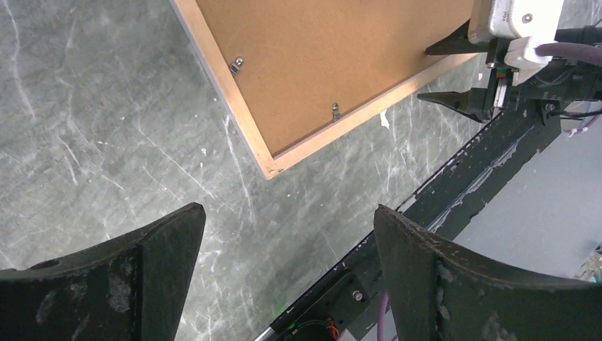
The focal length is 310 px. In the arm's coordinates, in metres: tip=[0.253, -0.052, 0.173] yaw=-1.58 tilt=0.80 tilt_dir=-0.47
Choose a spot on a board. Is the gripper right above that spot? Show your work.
Board: pixel (331, 51)
Going straight down, the gripper lands at: (223, 160)
Gap right in the picture ≈ 0.110 m
Gap up in the picture ≈ 0.108 m
Picture right, in the arm's axes = (cos(yaw), sin(yaw)) = (cos(-1.58), sin(-1.58)) = (-0.009, -1.000)
Picture up, in the arm's axes = (-sin(yaw), cos(yaw)) = (1.000, -0.009)
Move = gap right * picture right + gap up * picture up = 0.110 * (-0.009, -1.000) + 0.108 * (1.000, -0.009) = (0.107, -0.111) m
Target = tip + move = (0.253, -0.052) + (0.107, -0.111) = (0.360, -0.163) m
Length of the move = sqrt(0.107^2 + (-0.111)^2) = 0.154 m
Lined up (within 0.02 m)? 0.154 >= 0.02, so no
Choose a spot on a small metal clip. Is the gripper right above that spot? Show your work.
Small metal clip: pixel (235, 67)
Going straight down, the gripper lands at: (223, 160)
Gap right in the picture ≈ 0.011 m
Gap up in the picture ≈ 0.086 m
Picture right, in the arm's axes = (cos(yaw), sin(yaw)) = (cos(-1.58), sin(-1.58)) = (-0.009, -1.000)
Picture up, in the arm's axes = (-sin(yaw), cos(yaw)) = (1.000, -0.009)
Move = gap right * picture right + gap up * picture up = 0.011 * (-0.009, -1.000) + 0.086 * (1.000, -0.009) = (0.086, -0.012) m
Target = tip + move = (0.253, -0.052) + (0.086, -0.012) = (0.339, -0.064) m
Length of the move = sqrt(0.086^2 + (-0.012)^2) = 0.087 m
Lined up (within 0.02 m)? 0.087 >= 0.02, so no
